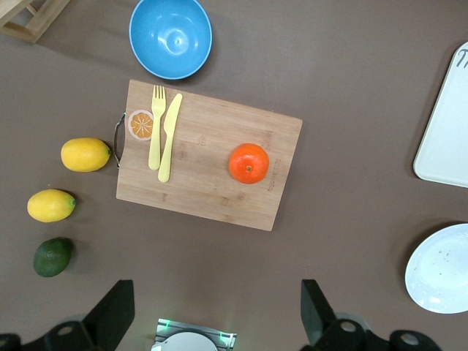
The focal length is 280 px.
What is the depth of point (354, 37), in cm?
50.4
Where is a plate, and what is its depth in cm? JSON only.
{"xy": [436, 277], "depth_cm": 63.5}
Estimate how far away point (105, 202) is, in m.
0.587
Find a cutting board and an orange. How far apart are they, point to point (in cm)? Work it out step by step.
Cutting board: pixel (213, 126), depth: about 53.6 cm
Orange: pixel (249, 161), depth: about 49.5 cm
Difference in the image plane: about 9.5 cm
Depth difference = 53.6 - 49.5 = 4.1 cm
Distance = sqrt(difference in the image plane^2 + depth difference^2) = sqrt(9.5^2 + 4.1^2) = 10.3 cm
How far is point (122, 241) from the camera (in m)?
0.613
